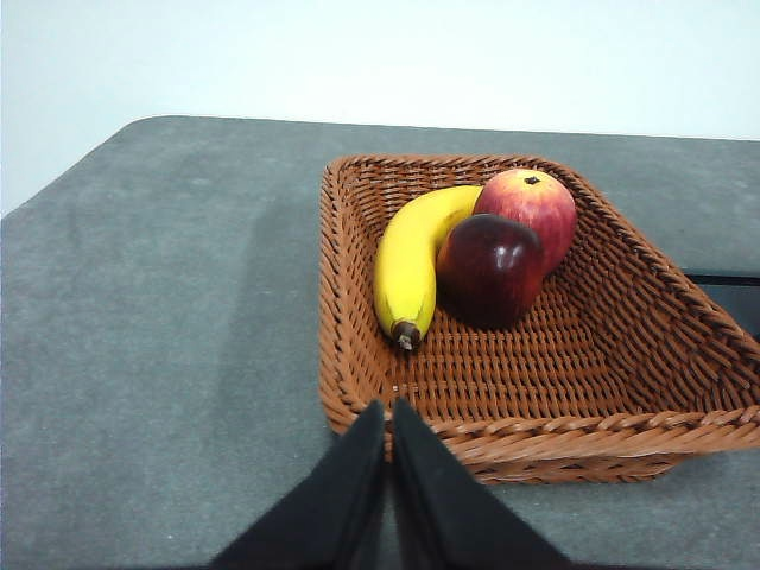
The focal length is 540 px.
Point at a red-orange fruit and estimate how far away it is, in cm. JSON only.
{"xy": [532, 204], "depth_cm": 33.7}
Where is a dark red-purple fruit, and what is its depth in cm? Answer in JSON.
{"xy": [493, 266], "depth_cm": 29.8}
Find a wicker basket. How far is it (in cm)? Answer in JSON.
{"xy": [665, 344], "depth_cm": 27.6}
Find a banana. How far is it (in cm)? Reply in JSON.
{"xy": [409, 257], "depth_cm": 31.9}
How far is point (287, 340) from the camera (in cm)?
32.6
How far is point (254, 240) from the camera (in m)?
0.428
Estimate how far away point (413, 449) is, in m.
0.096
